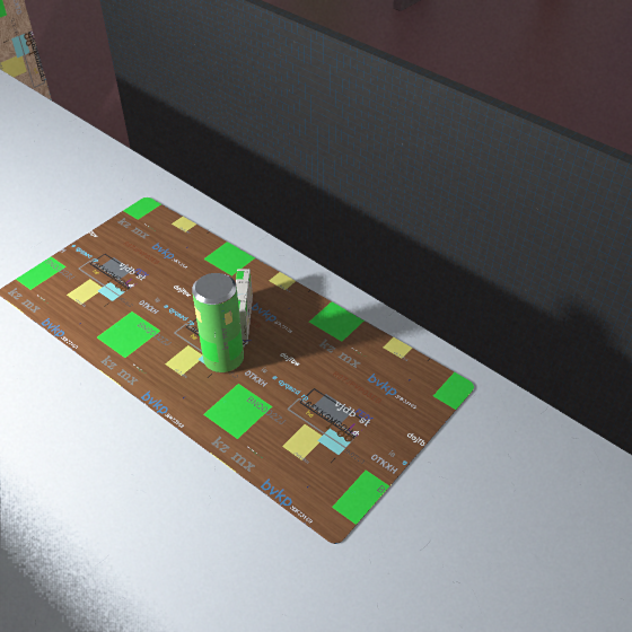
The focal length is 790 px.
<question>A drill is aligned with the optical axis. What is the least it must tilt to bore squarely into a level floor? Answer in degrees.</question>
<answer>44</answer>
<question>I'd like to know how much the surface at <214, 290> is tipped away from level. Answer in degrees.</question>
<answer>0</answer>
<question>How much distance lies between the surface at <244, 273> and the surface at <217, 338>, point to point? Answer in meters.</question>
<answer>0.136</answer>
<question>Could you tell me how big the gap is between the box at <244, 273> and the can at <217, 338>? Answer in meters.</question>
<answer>0.010</answer>
